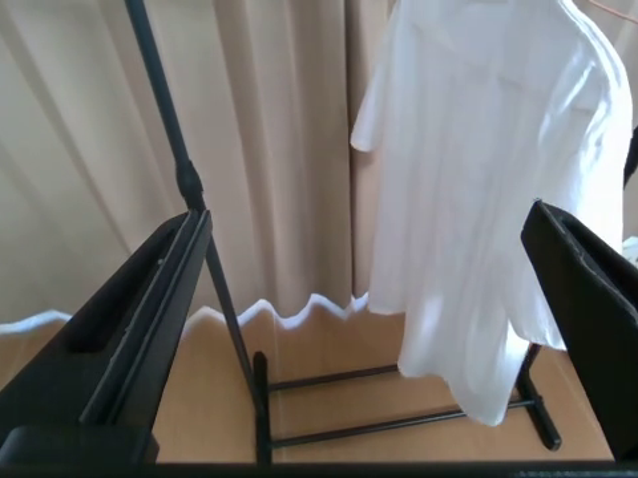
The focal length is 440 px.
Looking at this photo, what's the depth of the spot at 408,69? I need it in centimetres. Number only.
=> 67.7
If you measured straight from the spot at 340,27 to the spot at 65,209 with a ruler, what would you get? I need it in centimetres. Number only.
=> 83.1
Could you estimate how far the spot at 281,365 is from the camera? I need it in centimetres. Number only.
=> 137.0
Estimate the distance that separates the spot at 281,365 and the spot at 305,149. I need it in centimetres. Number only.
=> 68.2
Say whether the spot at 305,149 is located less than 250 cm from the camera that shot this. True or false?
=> True.
